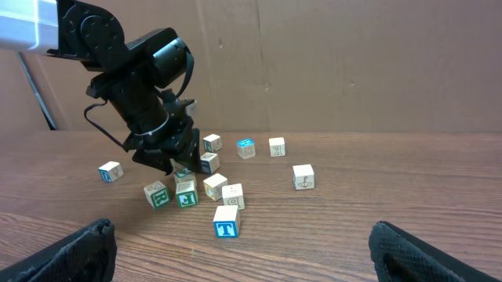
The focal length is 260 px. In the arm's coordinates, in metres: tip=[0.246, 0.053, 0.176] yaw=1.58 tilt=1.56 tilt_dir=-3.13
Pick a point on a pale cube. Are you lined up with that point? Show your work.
Pale cube: at (302, 171)
Spot straight below the gripper: below the picture
Offset right in the picture ≈ 0.068 m
Offset up in the picture ≈ 0.279 m
Picture right, in the arm's axes = (cos(yaw), sin(yaw)) = (cos(1.58), sin(1.58)) = (-0.009, 1.000)
Picture up, in the arm's axes = (-sin(yaw), cos(yaw)) = (-1.000, -0.009)
Move = offset right × picture right + offset up × picture up = 0.068 × (-0.009, 1.000) + 0.279 × (-1.000, -0.009) = (-0.280, 0.065) m
Goal = tip + move = (0.246, 0.053) + (-0.280, 0.065) = (-0.034, 0.118) m
Distance to move = √((-0.280)² + 0.065²) = 0.287 m
Lined up (within 0.02 m)? 0.287 ≥ 0.02, so no
